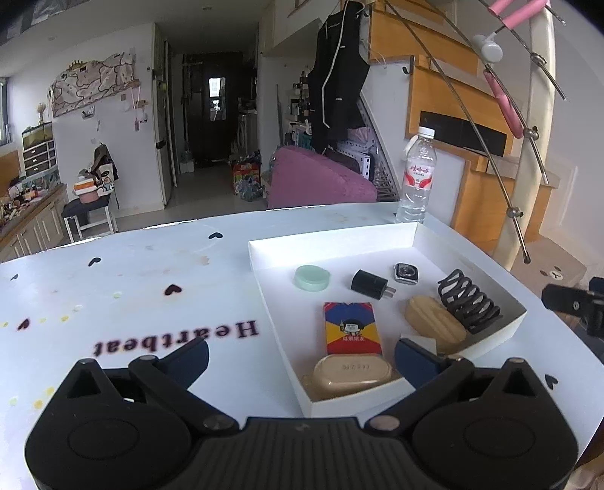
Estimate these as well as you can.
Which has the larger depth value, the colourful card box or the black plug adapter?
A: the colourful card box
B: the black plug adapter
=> B: the black plug adapter
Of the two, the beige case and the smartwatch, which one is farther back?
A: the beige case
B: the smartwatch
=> B: the smartwatch
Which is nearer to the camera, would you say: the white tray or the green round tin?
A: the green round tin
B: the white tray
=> A: the green round tin
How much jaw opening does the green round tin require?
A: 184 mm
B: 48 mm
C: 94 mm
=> B: 48 mm
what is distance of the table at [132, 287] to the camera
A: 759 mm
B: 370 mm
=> B: 370 mm
